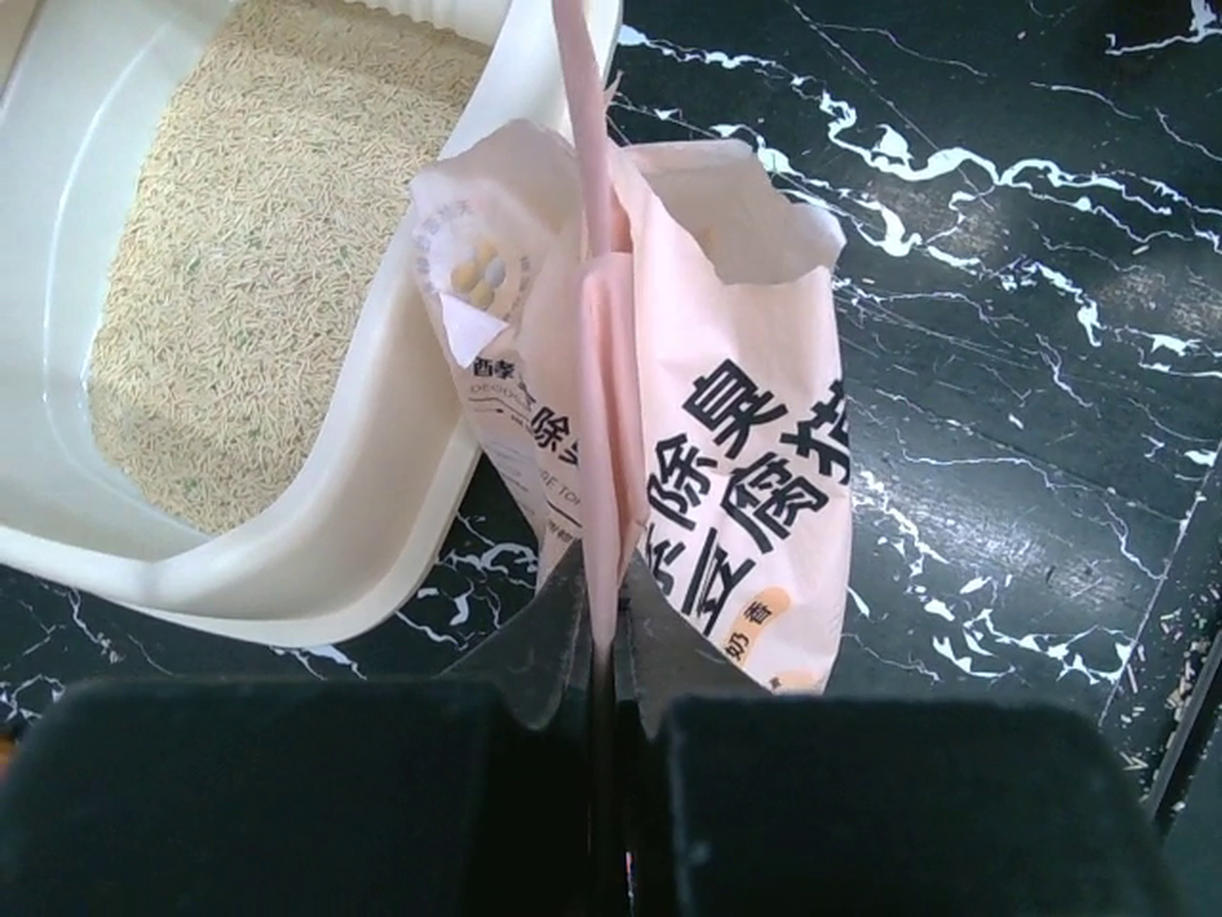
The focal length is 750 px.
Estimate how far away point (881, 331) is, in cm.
37.5
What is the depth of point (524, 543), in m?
0.388
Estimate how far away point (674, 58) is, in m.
0.398
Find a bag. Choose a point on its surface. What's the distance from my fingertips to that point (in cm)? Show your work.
Where the fingertips would meet: at (604, 562), depth ≈ 14.9 cm
Bag: at (697, 400), depth ≈ 19.1 cm
Forward = object depth - fingertip depth = 19.1 - 14.9 = 4.2 cm
Right of the fingertips ≈ 2.3 cm
Down from the fingertips ≈ -3.6 cm
Total distance = √(forward² + right² + down²) = √(4.2² + 2.3² + (-3.6)²) = 6.0 cm
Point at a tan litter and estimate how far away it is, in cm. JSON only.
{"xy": [302, 123], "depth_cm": 40.2}
